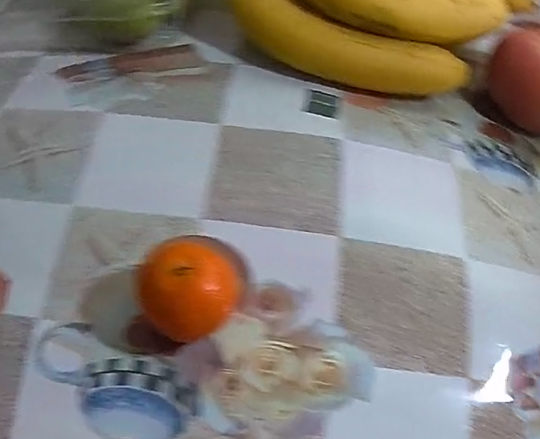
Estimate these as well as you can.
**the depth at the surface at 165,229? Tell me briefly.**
About 23.1 centimetres from the camera.

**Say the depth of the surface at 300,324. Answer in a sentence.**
That's 21.2 centimetres.

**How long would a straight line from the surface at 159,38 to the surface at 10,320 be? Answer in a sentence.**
They're about 20.8 centimetres apart.

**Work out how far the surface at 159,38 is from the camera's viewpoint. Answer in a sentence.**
I'd say 31.4 centimetres.

